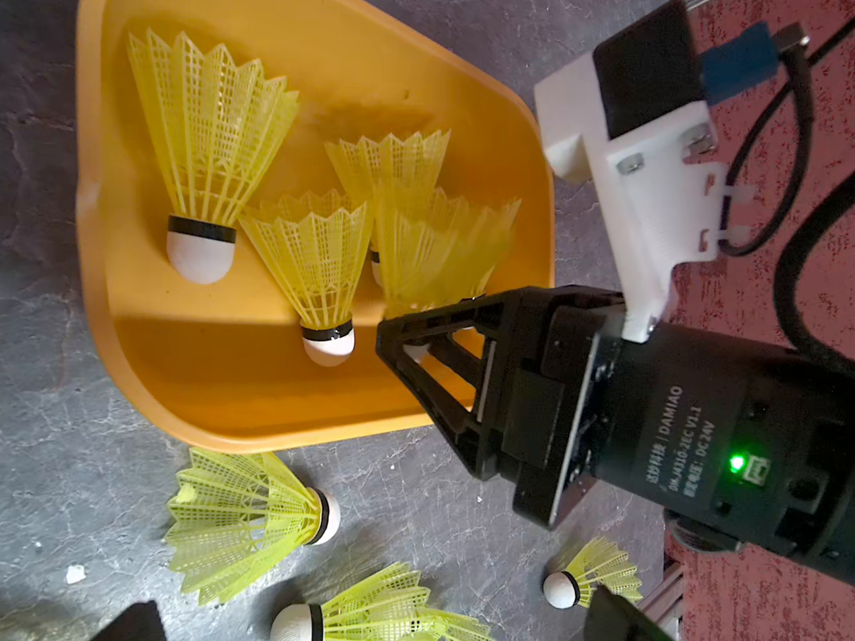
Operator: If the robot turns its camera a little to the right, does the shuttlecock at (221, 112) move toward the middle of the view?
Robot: no
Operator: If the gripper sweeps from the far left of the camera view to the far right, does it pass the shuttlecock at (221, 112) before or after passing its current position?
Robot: before
